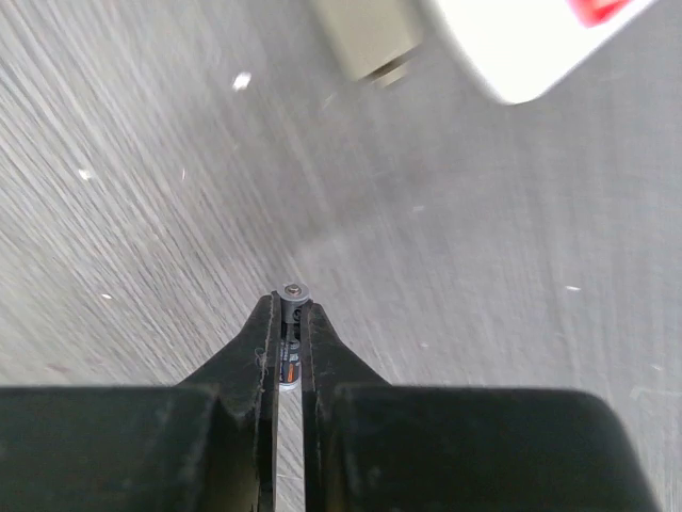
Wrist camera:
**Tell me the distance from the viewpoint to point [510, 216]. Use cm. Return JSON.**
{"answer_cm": 19.7}

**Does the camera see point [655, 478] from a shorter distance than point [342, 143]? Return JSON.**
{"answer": false}

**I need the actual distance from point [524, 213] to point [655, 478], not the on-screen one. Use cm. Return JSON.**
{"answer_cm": 24.2}

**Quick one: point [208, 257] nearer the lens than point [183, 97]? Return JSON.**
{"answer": false}

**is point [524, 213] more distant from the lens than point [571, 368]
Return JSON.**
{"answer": false}

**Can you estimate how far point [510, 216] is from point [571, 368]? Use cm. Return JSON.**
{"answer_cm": 10.5}

